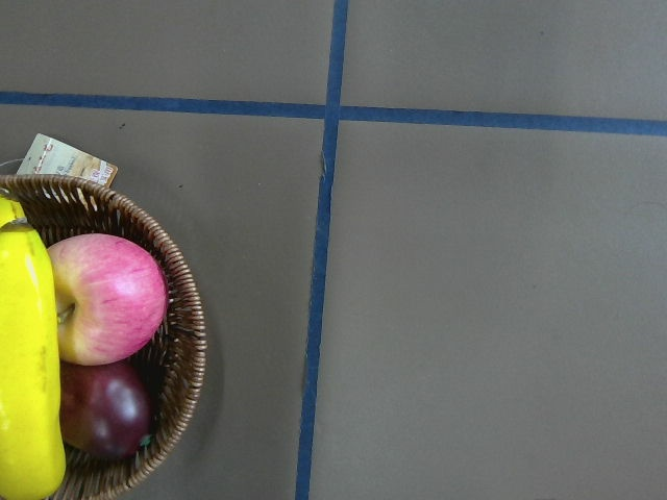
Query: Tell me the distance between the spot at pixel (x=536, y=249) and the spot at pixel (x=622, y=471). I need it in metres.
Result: About 0.163 m
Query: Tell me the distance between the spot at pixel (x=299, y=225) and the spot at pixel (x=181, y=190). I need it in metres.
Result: About 0.093 m
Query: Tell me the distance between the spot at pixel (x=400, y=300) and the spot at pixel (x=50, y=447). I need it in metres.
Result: About 0.233 m
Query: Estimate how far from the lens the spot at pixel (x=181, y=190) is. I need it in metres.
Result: About 0.360 m
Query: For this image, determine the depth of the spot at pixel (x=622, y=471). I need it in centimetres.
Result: About 32.9 cm
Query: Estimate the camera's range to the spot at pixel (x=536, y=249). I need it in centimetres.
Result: About 33.2 cm
